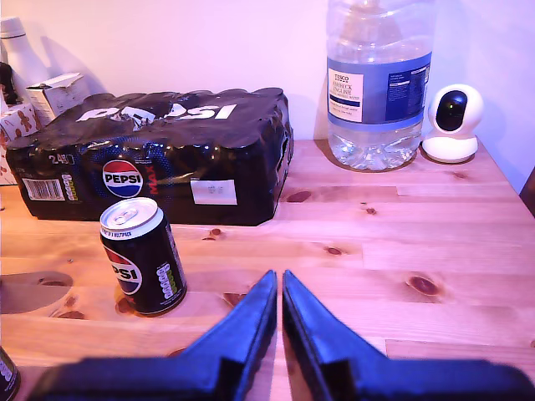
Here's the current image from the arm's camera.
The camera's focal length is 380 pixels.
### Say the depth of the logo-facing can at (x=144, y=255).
The distance from the camera to the logo-facing can at (x=144, y=255) is 14 inches.

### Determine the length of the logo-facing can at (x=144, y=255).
The longest side of the logo-facing can at (x=144, y=255) is approximately 5 inches.

